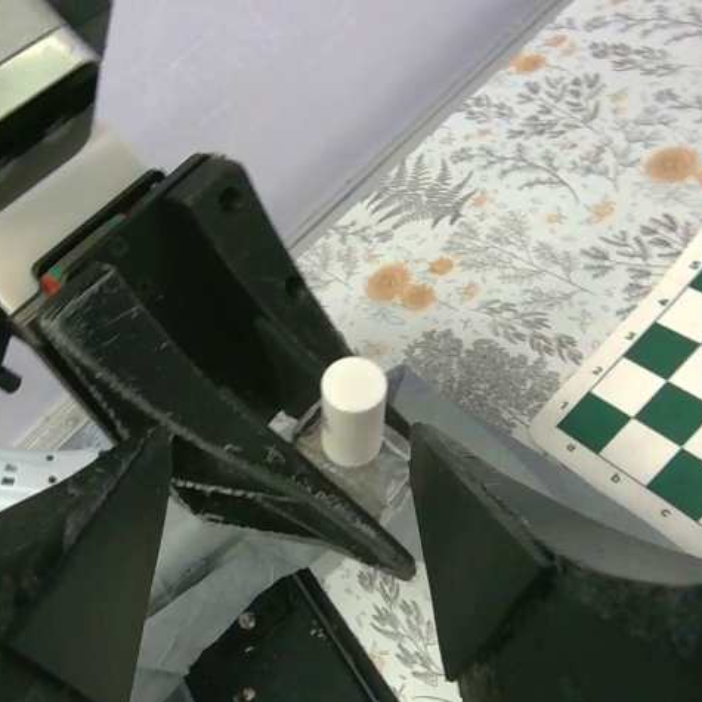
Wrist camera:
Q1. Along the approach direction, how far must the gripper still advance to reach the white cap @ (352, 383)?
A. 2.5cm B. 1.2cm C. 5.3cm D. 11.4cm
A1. B.

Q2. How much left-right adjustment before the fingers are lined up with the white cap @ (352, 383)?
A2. Right by 1.5cm

